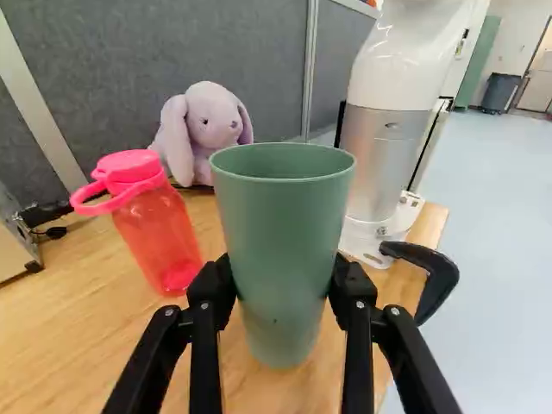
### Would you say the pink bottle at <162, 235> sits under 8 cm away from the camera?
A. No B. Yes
A

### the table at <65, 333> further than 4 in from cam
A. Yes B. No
A

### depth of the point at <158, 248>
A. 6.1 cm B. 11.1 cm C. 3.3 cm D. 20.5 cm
D

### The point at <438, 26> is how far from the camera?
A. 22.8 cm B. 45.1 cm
A

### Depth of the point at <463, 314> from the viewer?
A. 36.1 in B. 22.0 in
A

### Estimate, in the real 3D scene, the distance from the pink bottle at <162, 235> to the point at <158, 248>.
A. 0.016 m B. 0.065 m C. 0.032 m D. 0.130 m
A

